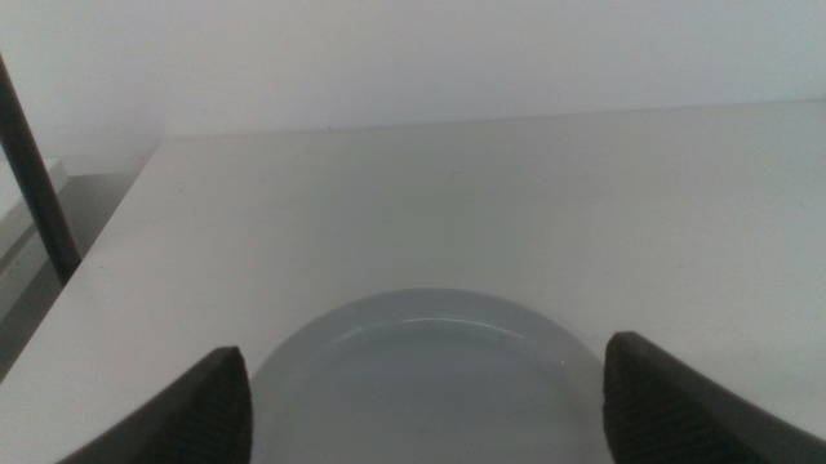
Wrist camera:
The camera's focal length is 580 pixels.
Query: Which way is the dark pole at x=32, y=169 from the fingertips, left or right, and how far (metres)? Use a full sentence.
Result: The side offset from the fingertips to the dark pole at x=32, y=169 works out to 0.260 m to the left.
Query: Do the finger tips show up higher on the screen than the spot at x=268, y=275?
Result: No.
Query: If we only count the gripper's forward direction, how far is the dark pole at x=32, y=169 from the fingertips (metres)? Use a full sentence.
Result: Along the gripper's pointing direction, the dark pole at x=32, y=169 lies ahead of the fingertips by 0.289 m.
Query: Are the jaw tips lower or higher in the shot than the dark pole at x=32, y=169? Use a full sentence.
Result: In the shot, the jaw tips appear lower than the dark pole at x=32, y=169.
